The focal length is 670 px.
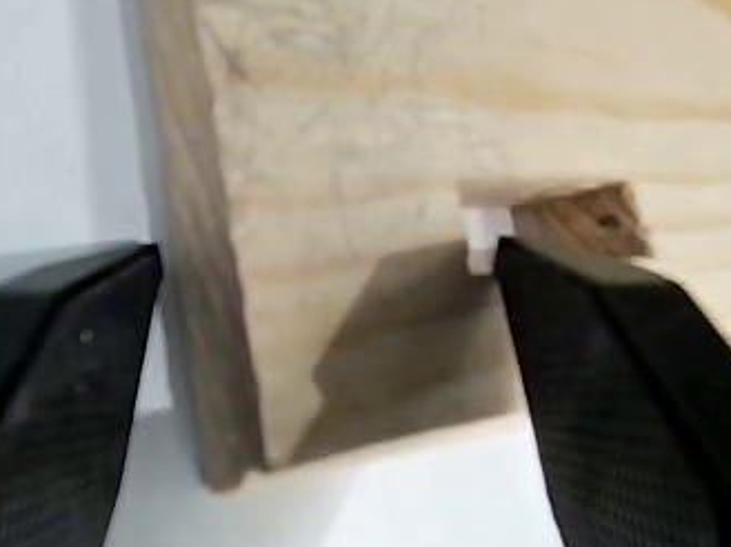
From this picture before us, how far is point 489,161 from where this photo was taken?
4.28 inches

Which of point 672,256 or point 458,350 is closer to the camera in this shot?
point 458,350

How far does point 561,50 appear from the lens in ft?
0.41

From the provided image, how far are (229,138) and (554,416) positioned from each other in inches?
2.12

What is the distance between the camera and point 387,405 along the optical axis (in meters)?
0.09

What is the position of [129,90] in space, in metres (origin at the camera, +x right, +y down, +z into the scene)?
(-0.036, -0.028, 0.099)

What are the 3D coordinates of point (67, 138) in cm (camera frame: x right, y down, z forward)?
(-4.3, -1.9, 9.3)

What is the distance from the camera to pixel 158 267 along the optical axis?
9.1cm

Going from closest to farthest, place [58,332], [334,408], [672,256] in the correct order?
[58,332] < [334,408] < [672,256]

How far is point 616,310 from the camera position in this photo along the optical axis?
7.2 centimetres

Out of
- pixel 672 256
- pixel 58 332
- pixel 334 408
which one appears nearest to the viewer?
pixel 58 332

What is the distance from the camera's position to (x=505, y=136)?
0.366 feet

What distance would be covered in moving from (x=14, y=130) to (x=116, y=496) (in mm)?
52

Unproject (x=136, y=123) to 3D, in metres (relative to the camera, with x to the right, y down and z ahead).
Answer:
(-0.035, -0.023, 0.098)

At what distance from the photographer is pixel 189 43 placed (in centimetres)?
9.1

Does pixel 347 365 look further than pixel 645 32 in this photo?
No

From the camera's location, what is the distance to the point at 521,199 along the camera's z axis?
4.60 inches

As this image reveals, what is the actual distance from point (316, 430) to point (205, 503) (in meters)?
0.02

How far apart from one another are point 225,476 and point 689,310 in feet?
0.19

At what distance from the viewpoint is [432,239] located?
100 millimetres

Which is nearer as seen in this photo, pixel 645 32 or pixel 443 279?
pixel 443 279

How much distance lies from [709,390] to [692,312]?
0.035ft
